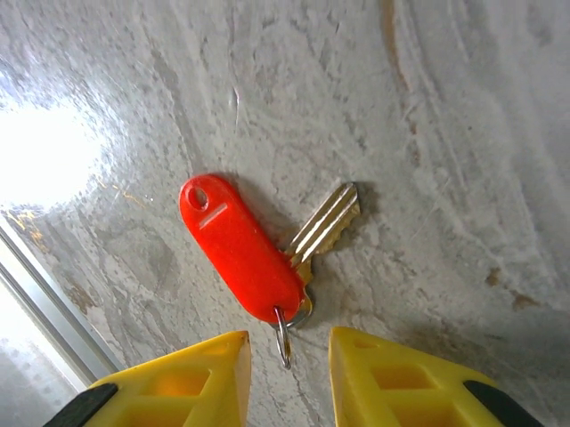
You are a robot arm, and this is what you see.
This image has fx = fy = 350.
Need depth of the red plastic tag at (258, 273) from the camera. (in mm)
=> Roughly 97 mm.
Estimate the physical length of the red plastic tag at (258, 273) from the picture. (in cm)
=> Best guess, 4.8 cm.
